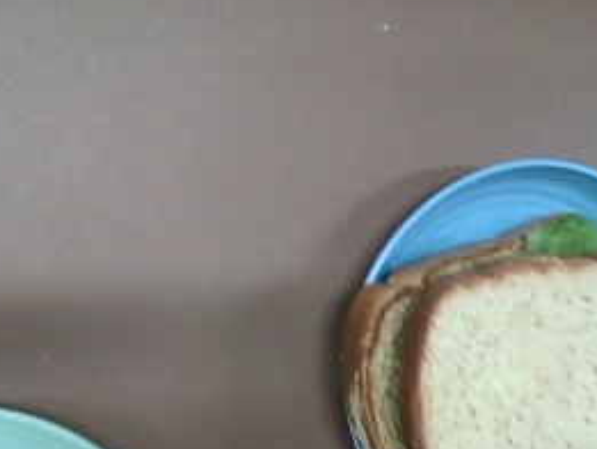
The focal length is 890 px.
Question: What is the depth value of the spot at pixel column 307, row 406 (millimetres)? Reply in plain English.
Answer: From where the picture was taken, the spot at pixel column 307, row 406 is about 428 mm away.

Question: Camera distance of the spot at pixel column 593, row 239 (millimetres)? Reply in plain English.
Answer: The camera sees the spot at pixel column 593, row 239 at a depth of 437 mm.

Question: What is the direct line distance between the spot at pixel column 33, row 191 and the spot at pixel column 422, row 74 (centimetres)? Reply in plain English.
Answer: In the real scene, the spot at pixel column 33, row 191 and the spot at pixel column 422, row 74 are separated by 19.2 cm, point to point.

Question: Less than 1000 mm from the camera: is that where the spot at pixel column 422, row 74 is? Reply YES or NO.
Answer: YES

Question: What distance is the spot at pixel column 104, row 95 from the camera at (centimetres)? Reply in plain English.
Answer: In this image, the depth of the spot at pixel column 104, row 95 is roughly 39.3 cm.

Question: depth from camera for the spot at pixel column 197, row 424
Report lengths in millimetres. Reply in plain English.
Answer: The spot at pixel column 197, row 424 has a depth from the camera of 409 mm.

